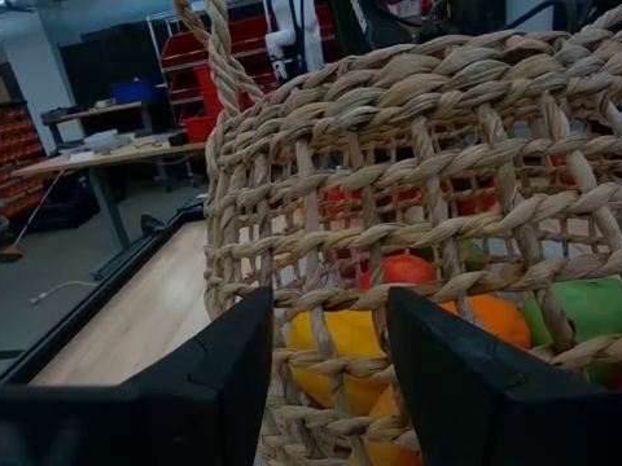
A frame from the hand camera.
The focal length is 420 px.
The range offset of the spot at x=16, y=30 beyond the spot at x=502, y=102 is 425.6 cm.
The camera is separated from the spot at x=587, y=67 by 13.5 cm.
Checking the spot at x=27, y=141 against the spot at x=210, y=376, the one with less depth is the spot at x=210, y=376.
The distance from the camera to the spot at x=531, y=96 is 13.4 cm.
